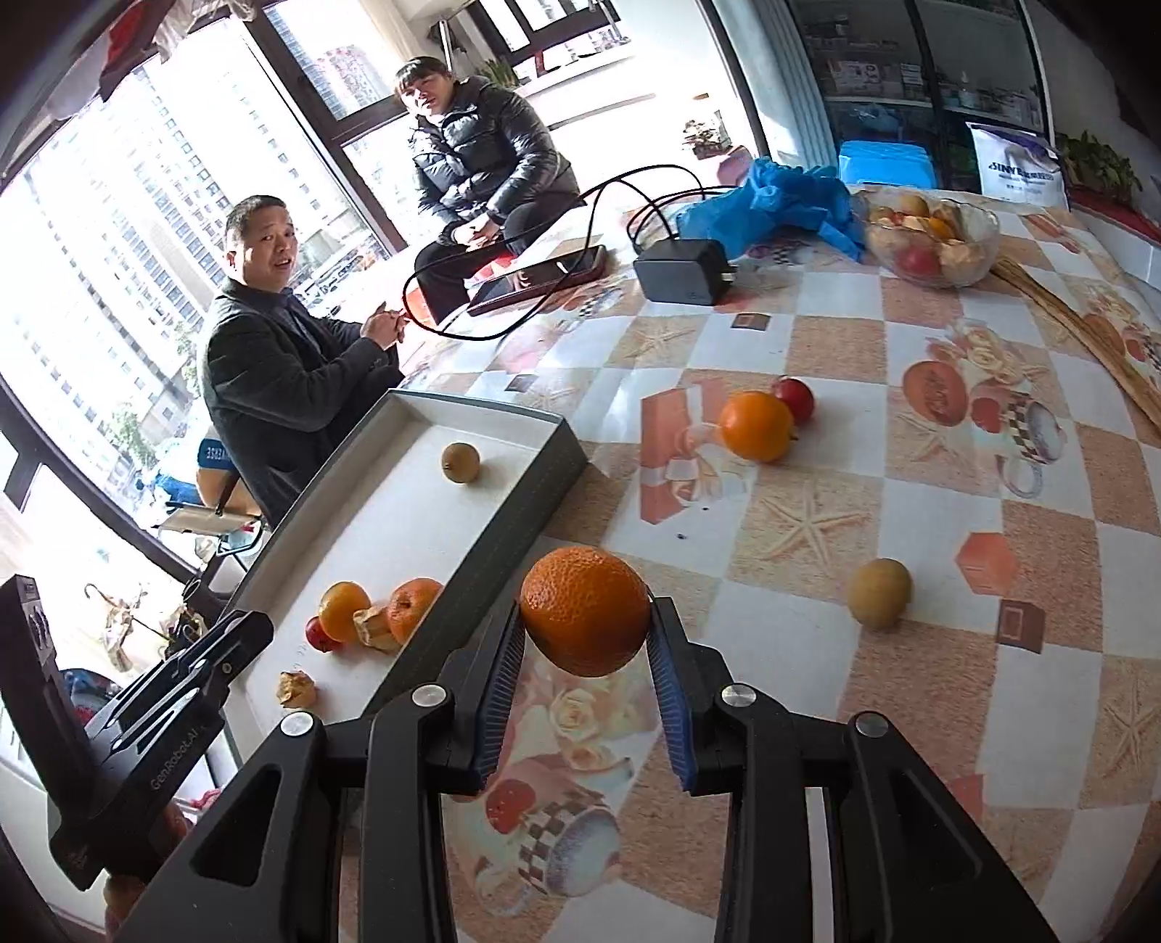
- If a scanner bar swept this photo starting at its right side, which would it pass over later, the orange near (582,600) or the brown-yellow fruit near (876,594)?
A. the orange
B. the brown-yellow fruit
- A.
- Putting the brown-yellow fruit near (876,594) into the spot the orange near (582,600) currently occupies means moving it which way in the image, right or left?
A. right
B. left
- B.
- After a top-bottom mirror of this image, would the part of the tray near (381,519) sit in the right or left half?
A. right
B. left
- B.
- If you had to point to where the tray near (381,519) is, would you point right or left of centre?
A. left
B. right
- A.
- Pulling the blue plastic bag near (776,198) toward the side edge of the photo it's closest to: left or right?
A. right
B. left
- A.
